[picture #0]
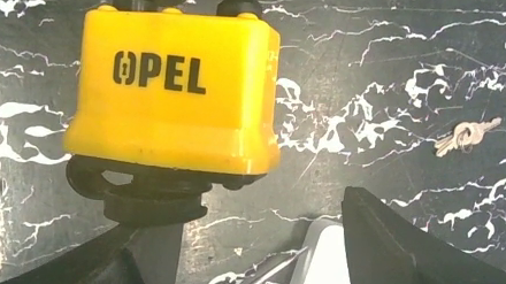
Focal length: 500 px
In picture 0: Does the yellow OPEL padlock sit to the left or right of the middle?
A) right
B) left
B)
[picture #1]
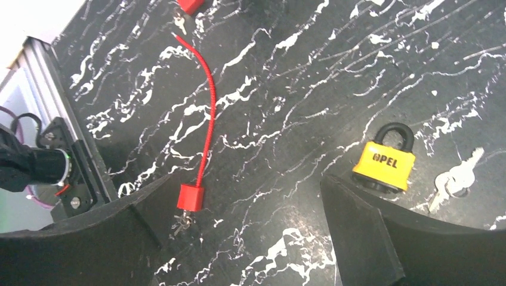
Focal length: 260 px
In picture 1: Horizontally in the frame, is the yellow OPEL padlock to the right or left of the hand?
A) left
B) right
B)
